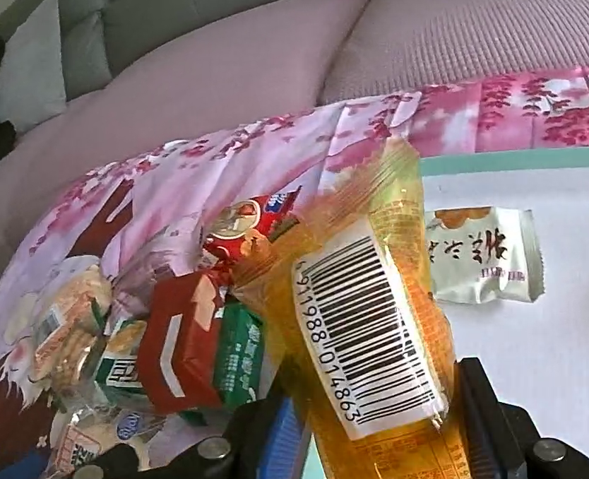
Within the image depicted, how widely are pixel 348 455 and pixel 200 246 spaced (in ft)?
0.661

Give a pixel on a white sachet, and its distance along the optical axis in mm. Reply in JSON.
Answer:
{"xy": [486, 267], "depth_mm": 192}

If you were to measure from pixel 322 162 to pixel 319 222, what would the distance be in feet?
0.770

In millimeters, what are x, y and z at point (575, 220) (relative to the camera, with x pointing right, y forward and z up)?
(156, 207, 12)

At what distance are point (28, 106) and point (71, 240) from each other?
99.9 centimetres

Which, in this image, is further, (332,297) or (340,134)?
(340,134)

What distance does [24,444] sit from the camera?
283 mm

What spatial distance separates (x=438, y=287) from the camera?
0.204 metres

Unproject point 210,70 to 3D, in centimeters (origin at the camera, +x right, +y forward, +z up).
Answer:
(-14.6, 66.8, 27.4)

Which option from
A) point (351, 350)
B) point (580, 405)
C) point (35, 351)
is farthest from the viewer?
point (35, 351)

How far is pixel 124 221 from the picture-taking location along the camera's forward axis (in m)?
0.416

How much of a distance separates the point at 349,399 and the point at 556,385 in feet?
0.397

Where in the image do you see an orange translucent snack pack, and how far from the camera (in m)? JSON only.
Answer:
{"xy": [369, 341], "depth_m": 0.094}

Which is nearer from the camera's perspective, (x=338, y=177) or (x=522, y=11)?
(x=338, y=177)

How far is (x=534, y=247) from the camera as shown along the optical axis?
0.629 feet

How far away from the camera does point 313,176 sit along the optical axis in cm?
33.3

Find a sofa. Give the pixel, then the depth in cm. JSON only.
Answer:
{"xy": [242, 66], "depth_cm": 61.8}

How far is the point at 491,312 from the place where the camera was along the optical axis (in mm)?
196

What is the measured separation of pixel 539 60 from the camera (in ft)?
1.084

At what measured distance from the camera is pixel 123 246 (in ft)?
1.253
